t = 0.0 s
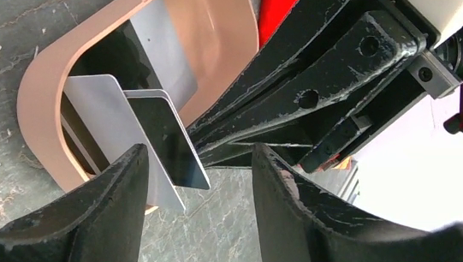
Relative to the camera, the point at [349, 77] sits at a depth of 15.3cm.
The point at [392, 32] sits 14.3cm from the camera.
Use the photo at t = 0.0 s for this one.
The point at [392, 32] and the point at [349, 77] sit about 2.3cm from each other.
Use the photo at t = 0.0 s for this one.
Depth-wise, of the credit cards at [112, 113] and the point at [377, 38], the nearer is the point at [377, 38].
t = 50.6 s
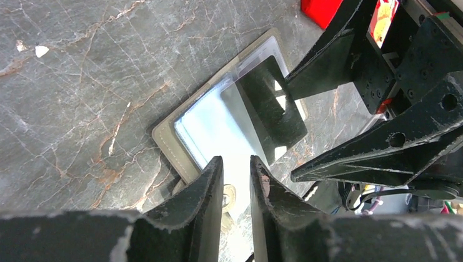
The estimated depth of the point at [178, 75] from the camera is 18.6cm.
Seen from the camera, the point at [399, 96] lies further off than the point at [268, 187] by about 9.4cm.
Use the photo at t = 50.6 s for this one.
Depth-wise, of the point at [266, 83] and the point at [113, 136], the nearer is the point at [113, 136].
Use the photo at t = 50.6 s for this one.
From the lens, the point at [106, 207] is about 15.7cm away.
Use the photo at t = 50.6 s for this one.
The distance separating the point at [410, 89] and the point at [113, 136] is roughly 18.1cm.
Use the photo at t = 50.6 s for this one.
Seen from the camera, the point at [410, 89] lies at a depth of 16.3cm.
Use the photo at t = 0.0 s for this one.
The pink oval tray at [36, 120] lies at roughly 16.2cm from the camera.
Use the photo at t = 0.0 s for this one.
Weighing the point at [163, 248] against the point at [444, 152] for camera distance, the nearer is the point at [163, 248].
